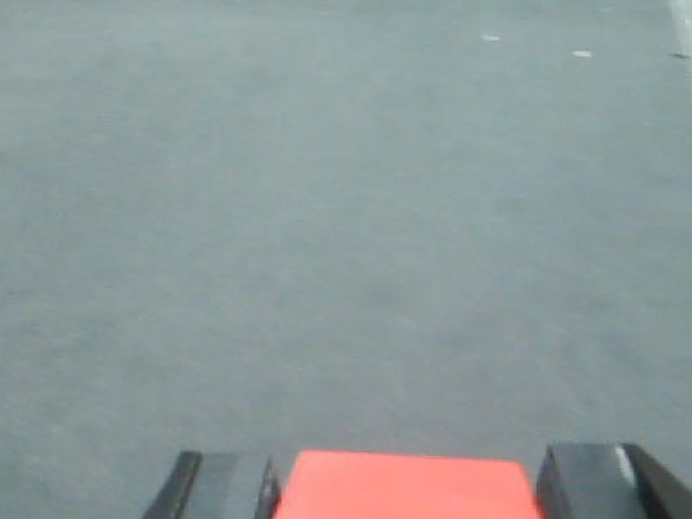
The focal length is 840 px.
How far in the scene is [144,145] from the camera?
0.689m

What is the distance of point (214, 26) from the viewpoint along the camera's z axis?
878mm

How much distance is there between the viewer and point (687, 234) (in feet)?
1.774

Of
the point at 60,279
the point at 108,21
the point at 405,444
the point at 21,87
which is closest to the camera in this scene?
the point at 405,444

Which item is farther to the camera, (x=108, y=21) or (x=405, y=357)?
(x=108, y=21)

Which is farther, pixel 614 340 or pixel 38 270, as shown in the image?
pixel 38 270

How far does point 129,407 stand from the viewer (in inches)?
17.83

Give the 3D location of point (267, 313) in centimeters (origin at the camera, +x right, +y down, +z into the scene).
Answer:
(-4.7, 3.2, 50.8)

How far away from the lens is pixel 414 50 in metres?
0.804

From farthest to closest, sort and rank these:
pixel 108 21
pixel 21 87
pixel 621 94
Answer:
pixel 108 21
pixel 21 87
pixel 621 94

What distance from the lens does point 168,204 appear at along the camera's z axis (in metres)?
0.617

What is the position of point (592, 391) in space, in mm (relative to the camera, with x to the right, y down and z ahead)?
(129, 69, 435)

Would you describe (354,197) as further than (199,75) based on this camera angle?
No

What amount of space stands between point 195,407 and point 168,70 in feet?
1.448

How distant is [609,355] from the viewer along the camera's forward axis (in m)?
0.456

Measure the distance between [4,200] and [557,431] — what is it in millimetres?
433

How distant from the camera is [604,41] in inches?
31.01

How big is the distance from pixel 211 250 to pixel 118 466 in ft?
0.601

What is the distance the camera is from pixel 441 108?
0.707m

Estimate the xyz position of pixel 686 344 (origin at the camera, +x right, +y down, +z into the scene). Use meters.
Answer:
(0.189, 0.047, 0.460)

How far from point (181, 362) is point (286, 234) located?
0.133 meters

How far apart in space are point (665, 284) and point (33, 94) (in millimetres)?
568

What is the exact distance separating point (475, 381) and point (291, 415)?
0.326 feet
